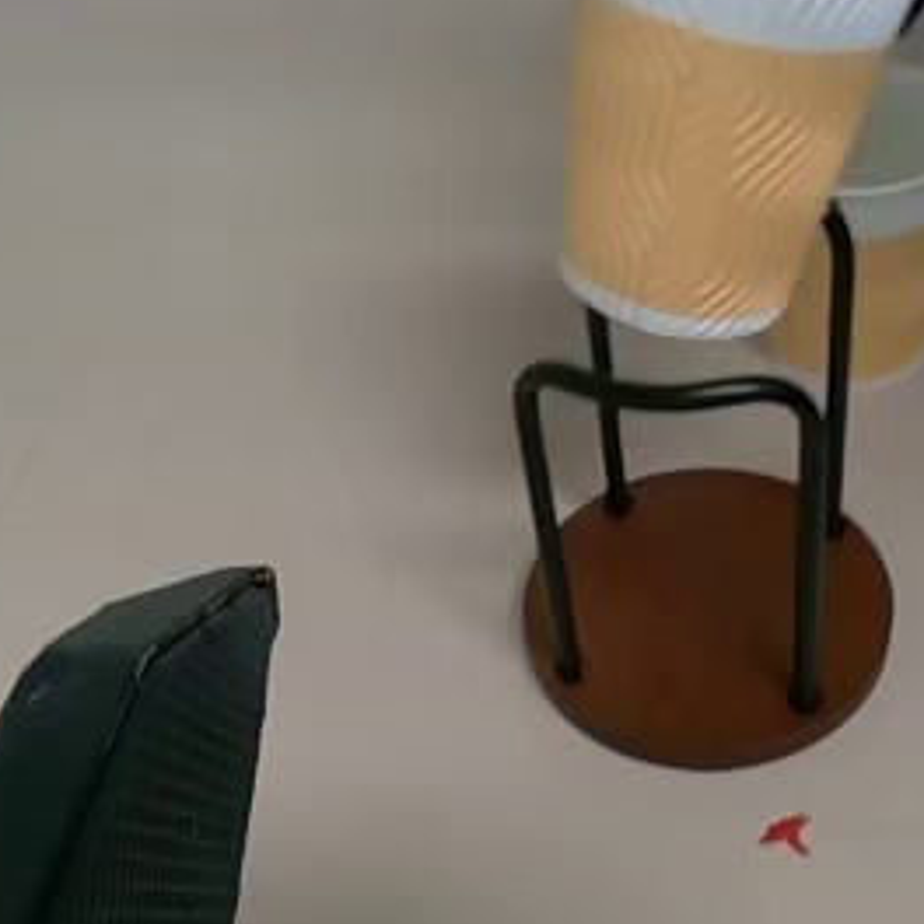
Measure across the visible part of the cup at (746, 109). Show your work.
Real span: about 6.4 cm
Edge pixels: (574, 35), (847, 153)
Apparent span = sqrt((847 - 574)^2 + (153 - 35)^2) = 297 px
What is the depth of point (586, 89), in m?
0.300
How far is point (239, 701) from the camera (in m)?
0.096
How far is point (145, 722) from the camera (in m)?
0.075
